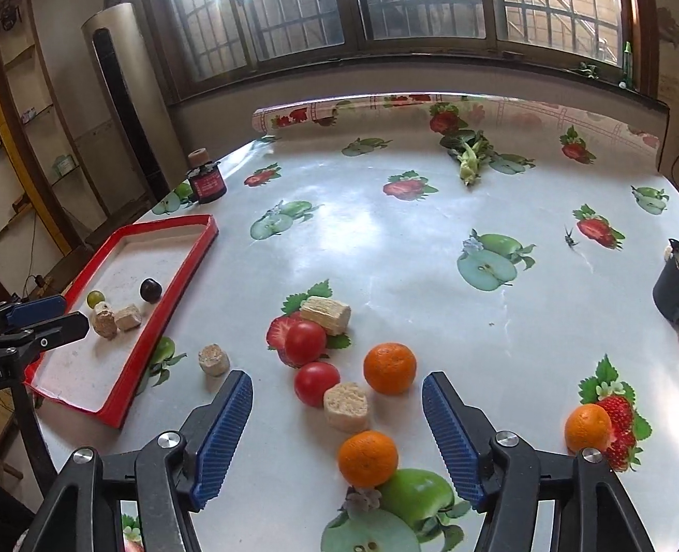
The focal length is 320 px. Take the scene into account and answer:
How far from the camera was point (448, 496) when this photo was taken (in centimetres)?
15.1

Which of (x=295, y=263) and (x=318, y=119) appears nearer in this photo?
(x=295, y=263)

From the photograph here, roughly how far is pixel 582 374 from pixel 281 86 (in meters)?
1.707

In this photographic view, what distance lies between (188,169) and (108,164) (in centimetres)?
59.9

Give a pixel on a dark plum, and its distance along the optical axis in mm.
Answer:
(150, 290), 322 mm

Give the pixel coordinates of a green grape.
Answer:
[96,298]

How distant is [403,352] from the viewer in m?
0.205

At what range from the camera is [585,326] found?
0.213 meters

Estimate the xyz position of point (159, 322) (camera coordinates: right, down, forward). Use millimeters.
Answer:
(-183, 46, 285)

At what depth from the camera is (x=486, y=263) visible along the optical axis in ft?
0.947

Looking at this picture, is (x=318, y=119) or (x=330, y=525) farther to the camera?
(x=318, y=119)

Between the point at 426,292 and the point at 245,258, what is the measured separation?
21.1 centimetres

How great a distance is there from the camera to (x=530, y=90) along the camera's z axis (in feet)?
3.015

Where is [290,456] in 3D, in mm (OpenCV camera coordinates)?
(-33, 121, 188)

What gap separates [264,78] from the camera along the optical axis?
4.693 feet

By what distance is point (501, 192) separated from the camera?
38.0 centimetres

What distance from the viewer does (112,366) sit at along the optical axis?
0.266 m

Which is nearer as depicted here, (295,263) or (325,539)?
(325,539)

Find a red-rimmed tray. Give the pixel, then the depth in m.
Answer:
[195, 260], 0.358 m

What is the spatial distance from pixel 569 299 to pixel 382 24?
150.8cm
